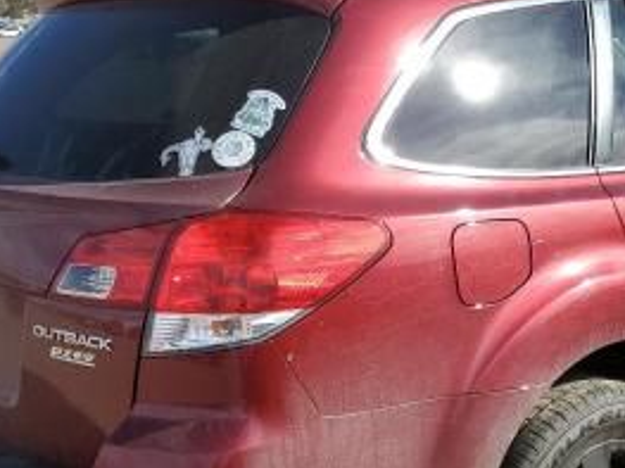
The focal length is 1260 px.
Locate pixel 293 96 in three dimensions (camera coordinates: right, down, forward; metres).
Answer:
(-0.04, -0.28, 2.65)

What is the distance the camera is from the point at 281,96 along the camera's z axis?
267cm

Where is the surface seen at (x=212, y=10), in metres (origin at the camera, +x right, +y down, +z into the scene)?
(-0.22, -0.50, 2.91)

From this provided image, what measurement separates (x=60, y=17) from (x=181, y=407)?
4.46 feet

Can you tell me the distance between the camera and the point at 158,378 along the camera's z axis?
2.45 metres

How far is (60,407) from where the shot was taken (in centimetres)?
268

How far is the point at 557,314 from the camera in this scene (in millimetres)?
2766

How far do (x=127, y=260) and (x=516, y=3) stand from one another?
114cm

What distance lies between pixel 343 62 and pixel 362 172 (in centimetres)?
25

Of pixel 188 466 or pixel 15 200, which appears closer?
pixel 188 466

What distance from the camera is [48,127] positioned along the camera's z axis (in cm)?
306

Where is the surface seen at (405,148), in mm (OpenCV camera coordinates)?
(197, -181, 2682)

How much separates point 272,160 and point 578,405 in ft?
3.03

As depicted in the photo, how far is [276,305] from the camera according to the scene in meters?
2.44

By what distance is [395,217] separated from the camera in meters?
2.58

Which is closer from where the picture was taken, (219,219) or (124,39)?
(219,219)

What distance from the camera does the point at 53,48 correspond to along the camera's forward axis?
10.8 ft

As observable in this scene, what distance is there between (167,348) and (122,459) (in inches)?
9.2

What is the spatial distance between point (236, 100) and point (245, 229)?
0.36 meters

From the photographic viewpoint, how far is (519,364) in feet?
8.88
